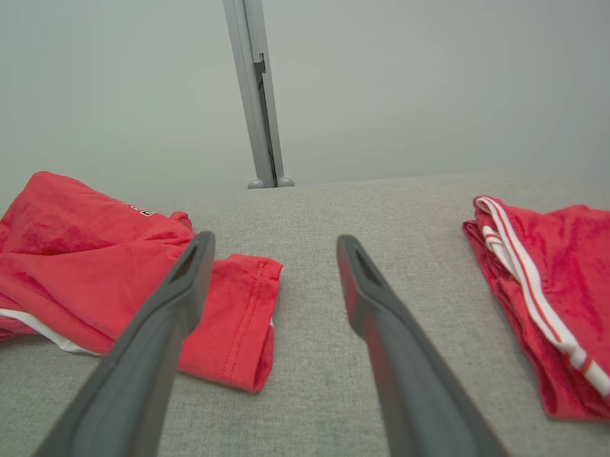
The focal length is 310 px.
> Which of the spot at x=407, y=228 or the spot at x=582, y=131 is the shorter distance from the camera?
The spot at x=407, y=228.
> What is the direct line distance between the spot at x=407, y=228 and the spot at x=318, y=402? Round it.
0.19 m.
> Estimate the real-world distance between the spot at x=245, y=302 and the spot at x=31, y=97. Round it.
0.79 m.
